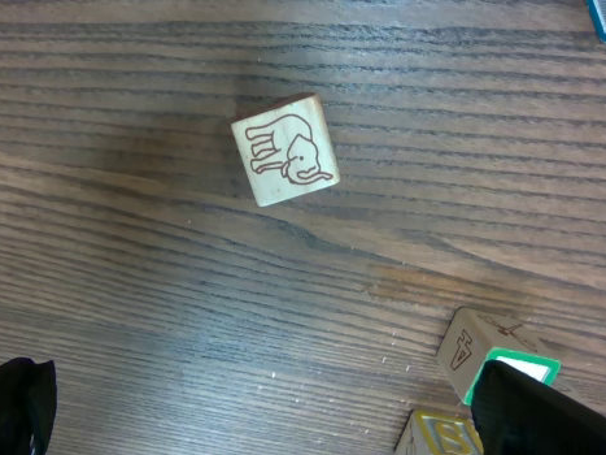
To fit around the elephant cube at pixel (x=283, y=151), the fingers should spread 0.029 meters.
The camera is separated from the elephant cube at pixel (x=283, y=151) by 0.139 meters.
